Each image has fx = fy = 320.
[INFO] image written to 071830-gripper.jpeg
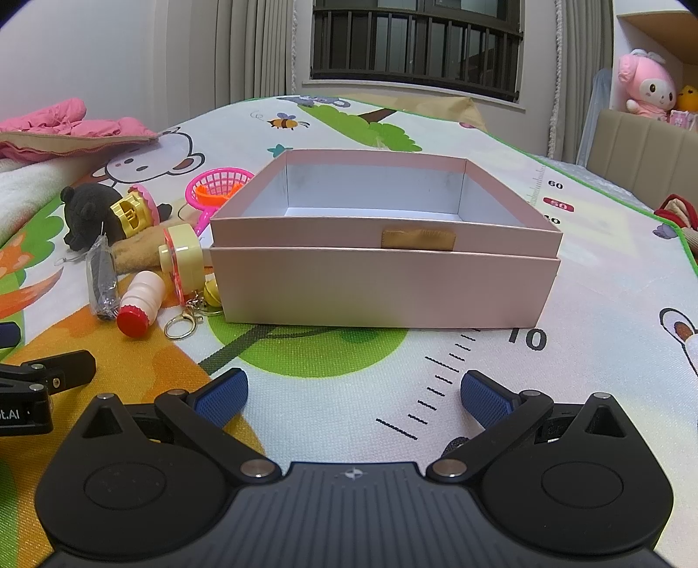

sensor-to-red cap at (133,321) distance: 0.16 m
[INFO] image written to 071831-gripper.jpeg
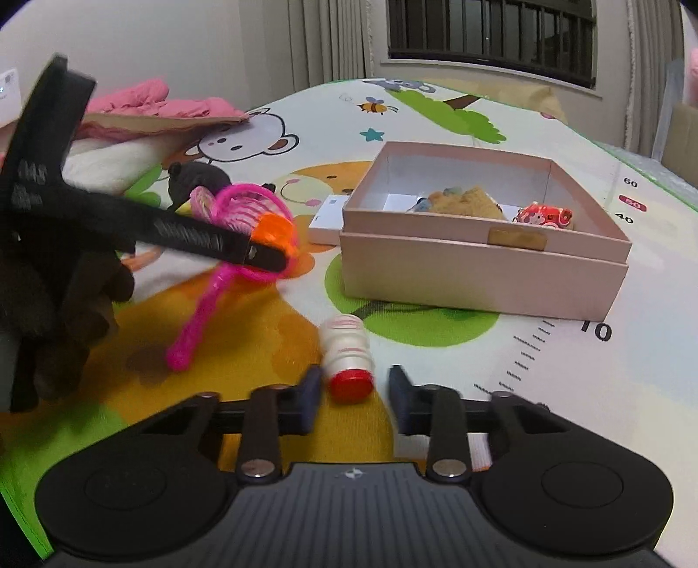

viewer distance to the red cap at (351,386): 0.14 m
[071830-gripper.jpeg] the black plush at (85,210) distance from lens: 0.24 m
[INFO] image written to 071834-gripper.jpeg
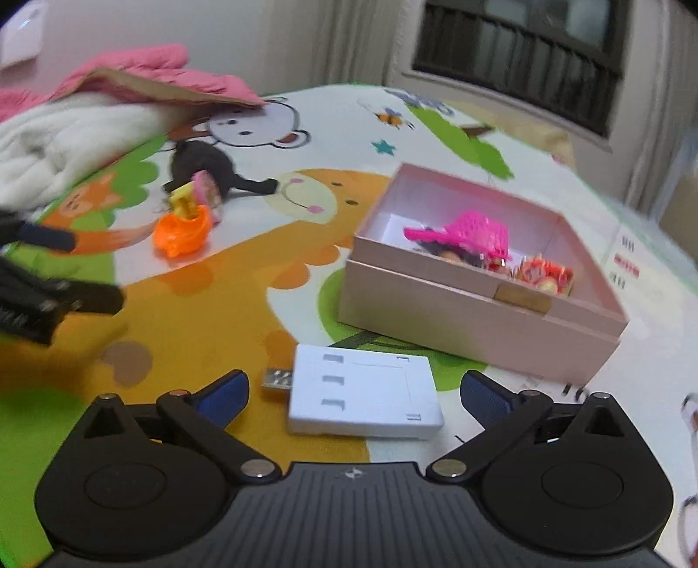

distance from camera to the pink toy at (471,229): 0.30 m
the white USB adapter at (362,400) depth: 0.15 m
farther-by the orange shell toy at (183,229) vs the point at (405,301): 0.06 m
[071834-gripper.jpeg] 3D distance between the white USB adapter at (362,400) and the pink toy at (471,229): 0.22 m
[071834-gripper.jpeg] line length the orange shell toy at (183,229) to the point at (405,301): 0.20 m
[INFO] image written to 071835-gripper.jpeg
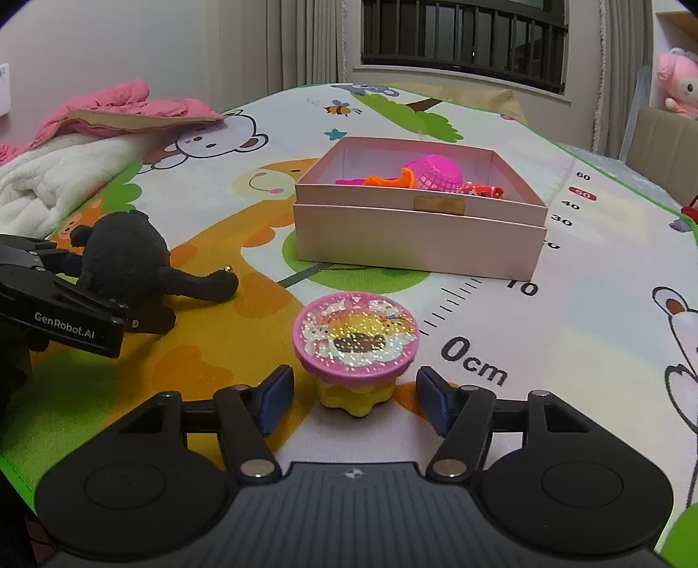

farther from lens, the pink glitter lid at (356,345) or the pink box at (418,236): The pink box
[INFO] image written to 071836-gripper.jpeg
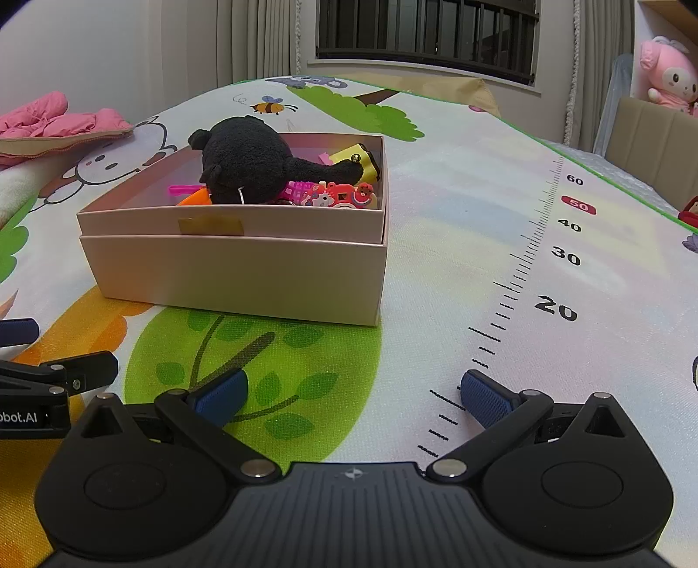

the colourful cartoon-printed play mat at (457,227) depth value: 0.27 m
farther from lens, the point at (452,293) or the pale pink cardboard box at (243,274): The point at (452,293)
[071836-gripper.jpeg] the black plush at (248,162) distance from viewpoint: 0.21 m
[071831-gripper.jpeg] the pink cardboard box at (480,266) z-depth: 0.19 m
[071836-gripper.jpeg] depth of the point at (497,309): 0.19 m
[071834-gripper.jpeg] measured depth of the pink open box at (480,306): 0.18 m
